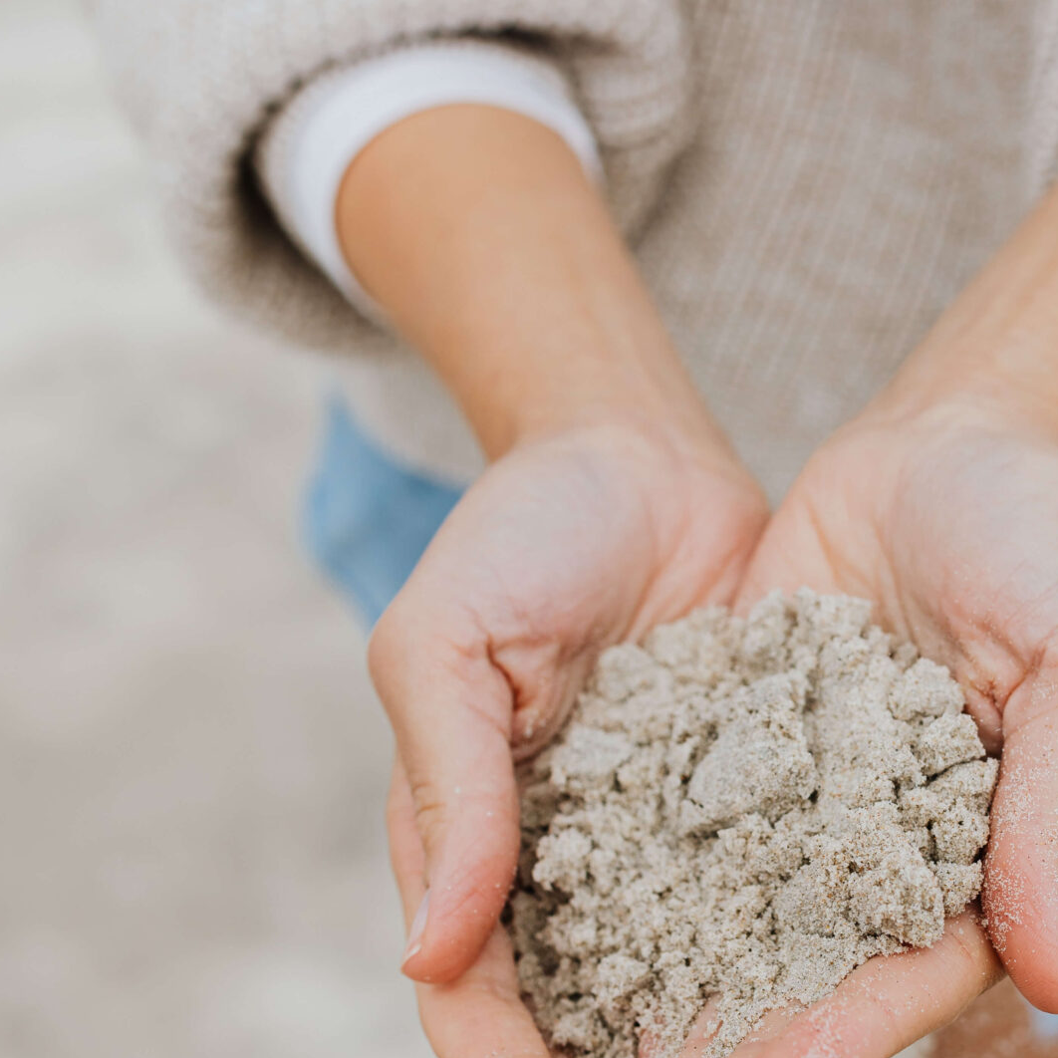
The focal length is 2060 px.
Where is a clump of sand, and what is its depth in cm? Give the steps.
Location: (740, 829)
Opposite edges: (531, 1007), (939, 665)
Span in the image = √((939 - 531)² + (1007 - 665)²) = 532 px
Actual span ≈ 11.4 cm
Distance from the camera = focal length · actual span / span in the image = 2060 · 11.4 / 532 = 44.1 cm
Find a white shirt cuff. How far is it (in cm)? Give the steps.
Location: (389, 102)
Opposite edges: (263, 188), (554, 64)
Span in the image = √((554 - 263)² + (188 - 64)²) = 316 px
Actual span ≈ 7.8 cm
Distance from the camera = focal length · actual span / span in the image = 2060 · 7.8 / 316 = 50.8 cm
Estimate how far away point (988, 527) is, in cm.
43.4
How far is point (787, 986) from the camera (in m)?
0.424
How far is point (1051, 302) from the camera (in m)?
0.467
